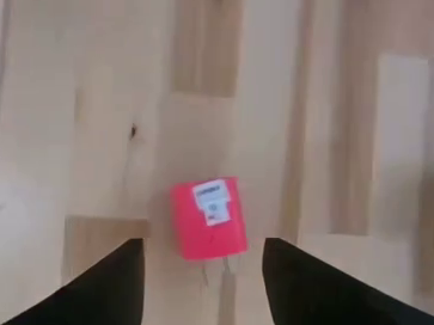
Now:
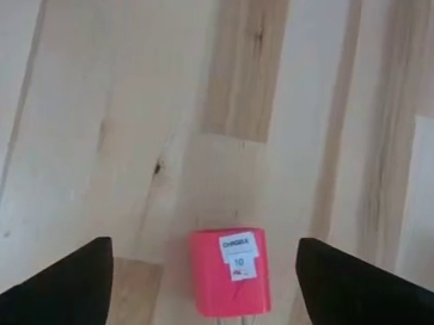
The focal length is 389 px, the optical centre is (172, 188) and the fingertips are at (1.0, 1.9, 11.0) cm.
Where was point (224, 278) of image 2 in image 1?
[200, 224]
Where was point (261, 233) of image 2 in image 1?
[232, 180]
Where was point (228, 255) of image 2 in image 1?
[202, 202]
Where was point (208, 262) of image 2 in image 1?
[184, 211]
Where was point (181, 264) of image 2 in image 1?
[163, 216]
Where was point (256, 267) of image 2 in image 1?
[229, 210]
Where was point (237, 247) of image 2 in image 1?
[210, 195]
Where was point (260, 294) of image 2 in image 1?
[235, 235]
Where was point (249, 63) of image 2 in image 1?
[211, 23]
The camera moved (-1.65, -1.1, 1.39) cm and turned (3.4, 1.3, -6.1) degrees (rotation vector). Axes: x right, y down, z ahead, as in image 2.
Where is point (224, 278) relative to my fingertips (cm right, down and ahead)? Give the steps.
Same point in image 1: (200, 224)
Lens distortion: small
Corrected for the turn = (200, 224) rotated by (-3.4, -1.3, 6.1) degrees = (186, 250)
Disparity in x = 186 − 224 = -38 px
Pixels from centre = 186 − 172 = 14 px
Depth = (focal length × move right − pixels from centre × move ahead) ÷ disparity = (389 × (-1.65) − 14 × 1.39) ÷ (-38) = (-641.85 − 19.46) ÷ (-38) = -661.31 ÷ (-38) = 17.4 cm
Right of the camera = (x − centre x) × depth ÷ focal length = (224 − 172) × 17.4 ÷ 389 = 2.3 cm
Down from the camera = (y − centre y) × depth ÷ focal length = (278 − 188) × 17.4 ÷ 389 = 4.0 cm
Offset = (right, down, depth) − fingertips = (2.3, 4.0, 17.4) − (1.0, 1.9, 11.0) = (1.3, 2.1, 6.4) cm
Between the fingers? no
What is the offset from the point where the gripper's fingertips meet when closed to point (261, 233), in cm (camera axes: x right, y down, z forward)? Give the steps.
Same point in image 1: (232, 180)
Lens distortion: small
Corrected for the turn = (232, 180) rotated by (-3.4, -1.3, 6.1) degrees = (222, 209)
Disparity in x = 222 − 261 = -39 px
Pixels from centre = 222 − 172 = 50 px
Depth = (focal length × move right − pixels from centre × move ahead) ÷ disparity = (389 × (-1.65) − 50 × 1.39) ÷ (-39) = (-641.85 − 69.5) ÷ (-39) = -711.35 ÷ (-39) = 18.2 cm
Right of the camera = (x − centre x) × depth ÷ focal length = (261 − 172) × 18.2 ÷ 389 = 4.2 cm
Down from the camera = (y − centre y) × depth ÷ focal length = (233 − 188) × 18.2 ÷ 389 = 2.1 cm
Offset = (right, down, depth) − fingertips = (4.2, 2.1, 18.2) − (1.0, 1.9, 11.0) = (3.2, 0.2, 7.2) cm
Between the fingers? no
